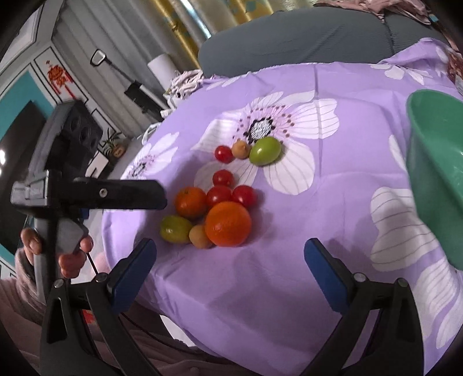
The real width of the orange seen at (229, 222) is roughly 4 centimeters.
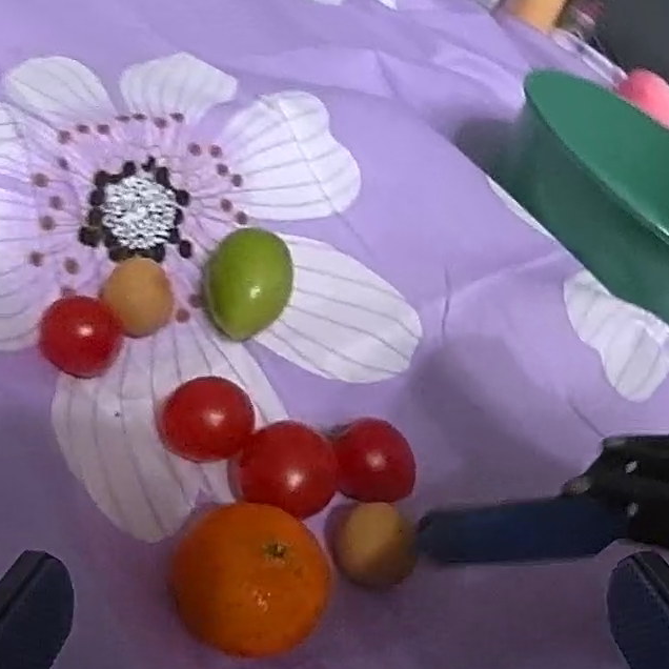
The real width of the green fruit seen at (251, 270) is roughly 3 centimeters.
